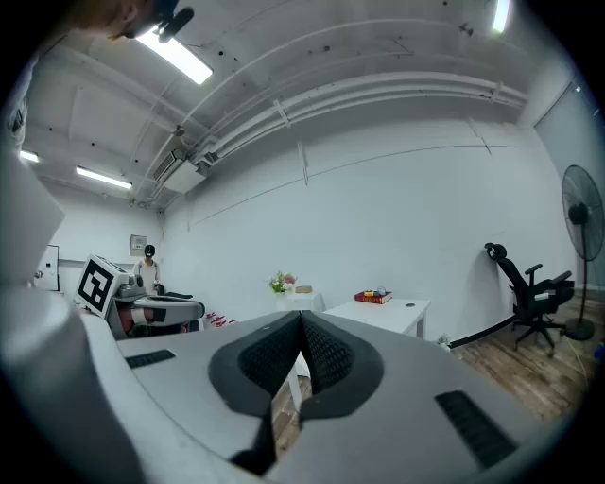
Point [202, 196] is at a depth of 8.5ft.
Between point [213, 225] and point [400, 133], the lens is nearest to point [400, 133].
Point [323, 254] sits 5.0ft from the camera.
